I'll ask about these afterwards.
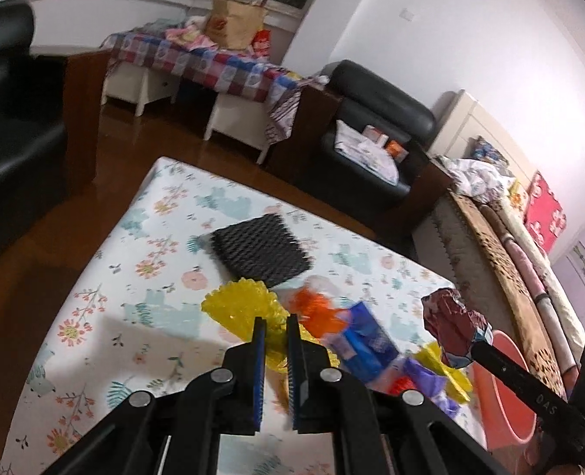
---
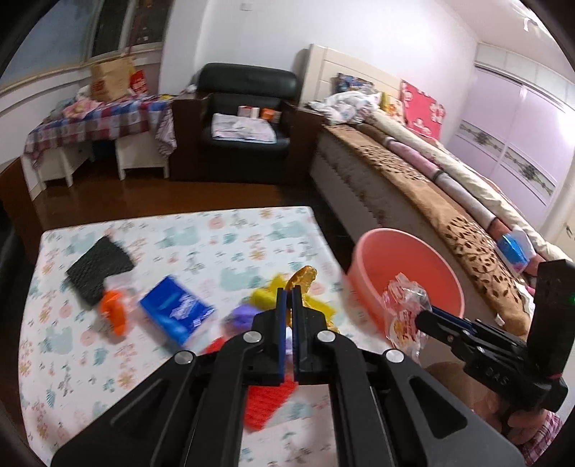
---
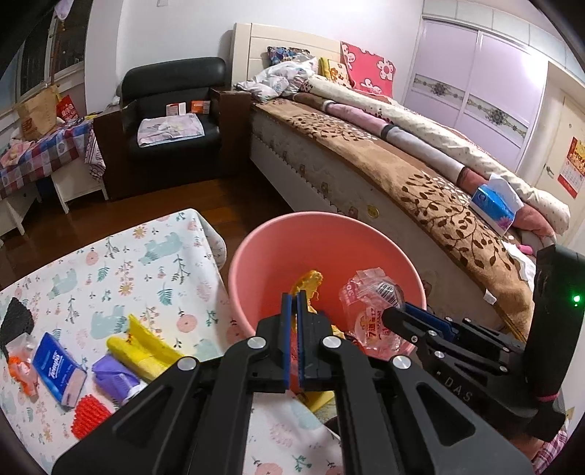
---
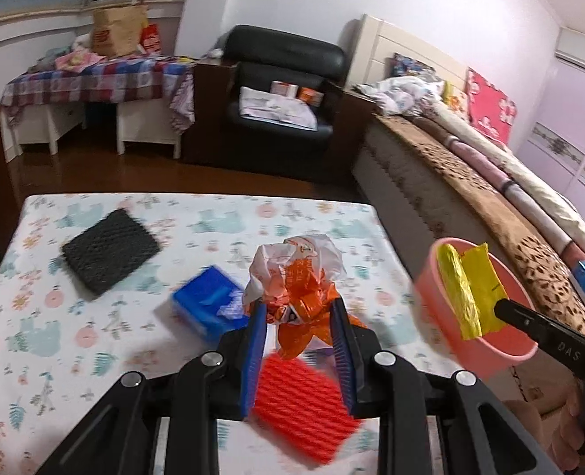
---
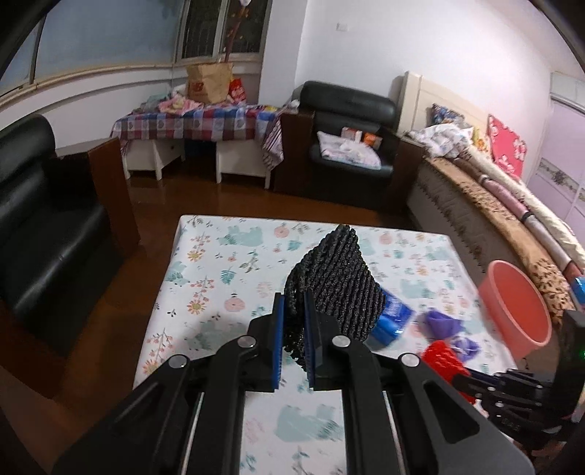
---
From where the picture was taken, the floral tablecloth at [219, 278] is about 27 cm away.
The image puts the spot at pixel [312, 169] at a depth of 131 cm.
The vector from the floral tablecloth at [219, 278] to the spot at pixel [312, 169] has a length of 116 cm.
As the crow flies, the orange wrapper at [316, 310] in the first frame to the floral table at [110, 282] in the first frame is 17 cm.
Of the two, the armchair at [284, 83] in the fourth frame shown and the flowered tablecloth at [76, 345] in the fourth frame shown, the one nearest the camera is the flowered tablecloth.
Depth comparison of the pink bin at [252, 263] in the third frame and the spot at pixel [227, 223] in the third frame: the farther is the spot at pixel [227, 223] in the third frame.
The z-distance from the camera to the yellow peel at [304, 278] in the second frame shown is 13 cm.
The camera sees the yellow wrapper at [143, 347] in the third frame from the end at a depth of 17 cm.
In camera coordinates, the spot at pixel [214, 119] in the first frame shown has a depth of 137 cm.
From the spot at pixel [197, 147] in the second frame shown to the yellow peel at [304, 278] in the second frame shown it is 127 cm.
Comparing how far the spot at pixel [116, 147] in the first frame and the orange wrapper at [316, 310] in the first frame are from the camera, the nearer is the orange wrapper at [316, 310] in the first frame.
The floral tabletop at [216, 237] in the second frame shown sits 32 cm from the camera.
